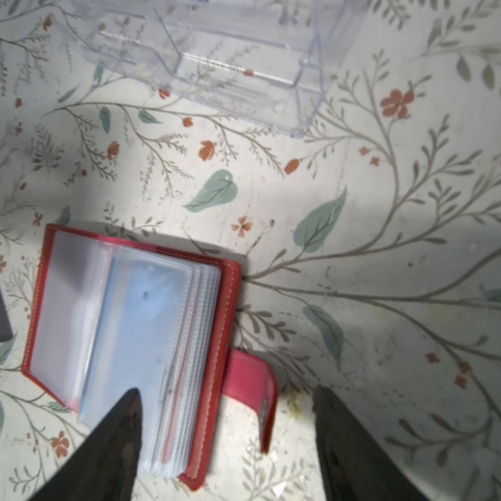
**Question:** whats the distance to the bluish credit card @ (143, 312) from the gripper fingers
A rough figure will do.
**Answer:** roughly 8 cm

